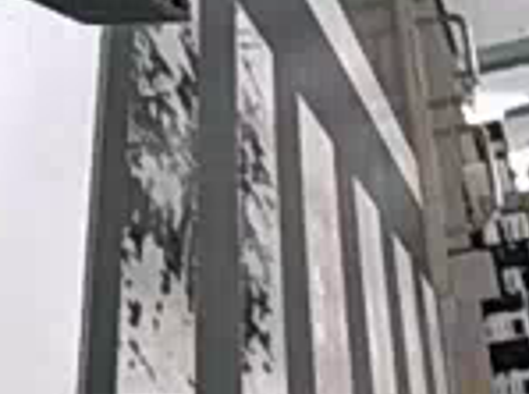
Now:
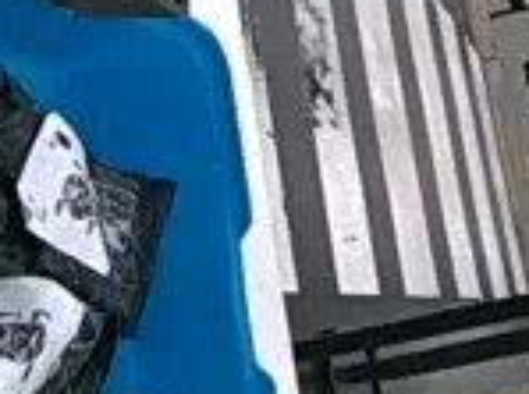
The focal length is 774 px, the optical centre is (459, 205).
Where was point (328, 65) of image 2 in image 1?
[268, 306]
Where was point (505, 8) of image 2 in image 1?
[464, 246]
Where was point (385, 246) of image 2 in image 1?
out of view
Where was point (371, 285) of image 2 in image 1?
out of view
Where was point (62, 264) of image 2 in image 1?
out of view
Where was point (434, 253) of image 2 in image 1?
out of view
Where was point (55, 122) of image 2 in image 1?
out of view
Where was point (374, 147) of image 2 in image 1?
out of view
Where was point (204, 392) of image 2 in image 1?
out of view
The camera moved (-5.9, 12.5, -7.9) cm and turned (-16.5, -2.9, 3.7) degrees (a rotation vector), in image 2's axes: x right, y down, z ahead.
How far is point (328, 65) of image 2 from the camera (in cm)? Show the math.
Same point in image 1: (268, 306)
Lens distortion: small
With the camera's turn undone = (268, 306) rotated by (16.5, 2.9, -3.7) degrees = (309, 93)
Parallax in y = 93 − 65 = 28 px
Pixels from centre = 93 − 205 = -112 px
Depth = (focal length × move down − pixels from centre × move ahead) ÷ parallax = (774 × 12.5 − (-112) × (-7.9)) ÷ 28 = (9675 − 884.8) ÷ 28 = 8790.2 ÷ 28 = 313.9 cm
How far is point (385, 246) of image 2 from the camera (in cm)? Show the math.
Same point in image 1: out of view, so can't triangulate
Estimated depth ≈ 327.5 cm
